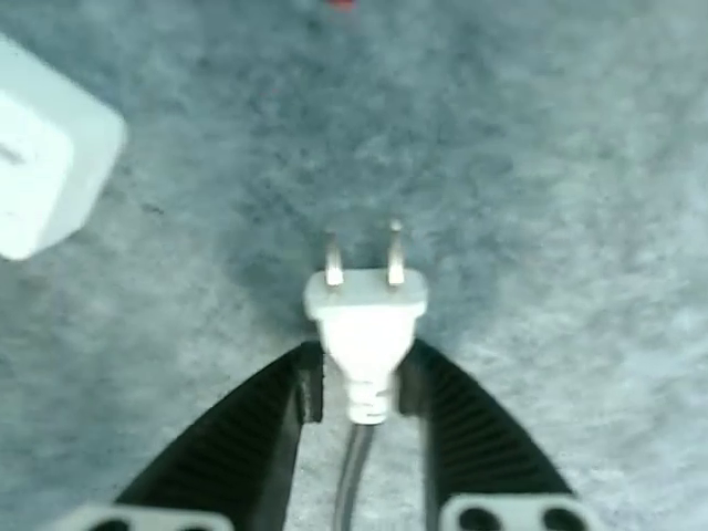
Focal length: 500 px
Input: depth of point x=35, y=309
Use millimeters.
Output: 118 millimeters
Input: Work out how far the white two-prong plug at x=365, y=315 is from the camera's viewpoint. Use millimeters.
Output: 100 millimeters
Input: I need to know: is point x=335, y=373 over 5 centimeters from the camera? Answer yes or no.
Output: Yes
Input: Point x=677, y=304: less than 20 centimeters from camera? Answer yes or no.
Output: Yes
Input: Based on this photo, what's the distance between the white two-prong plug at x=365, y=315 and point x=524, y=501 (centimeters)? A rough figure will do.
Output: 4 centimeters
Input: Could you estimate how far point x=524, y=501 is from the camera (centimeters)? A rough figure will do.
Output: 8 centimeters
